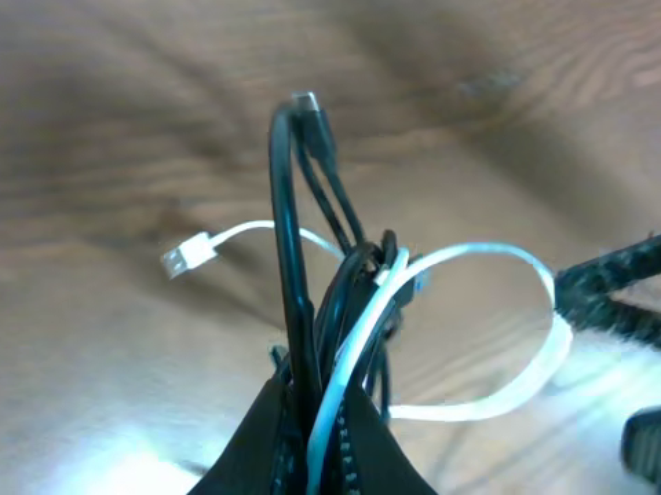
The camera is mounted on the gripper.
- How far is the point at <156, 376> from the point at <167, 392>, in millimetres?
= 11
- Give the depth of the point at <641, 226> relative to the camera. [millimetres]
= 471
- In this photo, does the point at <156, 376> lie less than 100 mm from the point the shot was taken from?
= No.
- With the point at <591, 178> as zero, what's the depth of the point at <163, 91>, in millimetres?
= -178
